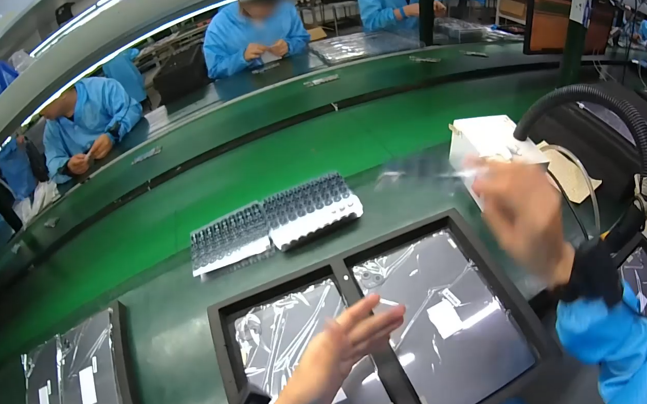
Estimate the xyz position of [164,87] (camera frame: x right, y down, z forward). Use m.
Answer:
(-0.794, -0.578, 1.352)

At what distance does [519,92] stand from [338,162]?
62.5cm

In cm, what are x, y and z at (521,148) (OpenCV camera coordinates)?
(33.8, -10.4, 46.9)

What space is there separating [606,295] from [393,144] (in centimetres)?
56.4

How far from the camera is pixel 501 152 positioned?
0.467m

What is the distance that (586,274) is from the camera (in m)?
0.211

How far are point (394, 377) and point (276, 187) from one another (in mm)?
472

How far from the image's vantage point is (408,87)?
887 mm

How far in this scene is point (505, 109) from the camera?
823 millimetres

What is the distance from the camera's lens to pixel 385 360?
0.350 m

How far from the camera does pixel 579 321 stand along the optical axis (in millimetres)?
224

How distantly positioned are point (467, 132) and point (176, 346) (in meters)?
0.633

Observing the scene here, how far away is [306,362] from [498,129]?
50.6 centimetres

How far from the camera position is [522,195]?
225 millimetres

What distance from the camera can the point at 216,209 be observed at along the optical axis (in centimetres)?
68.3

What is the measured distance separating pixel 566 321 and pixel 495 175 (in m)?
0.184

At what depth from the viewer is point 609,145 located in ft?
1.540

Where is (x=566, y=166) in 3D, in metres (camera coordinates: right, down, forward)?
(0.564, -0.105, 0.583)
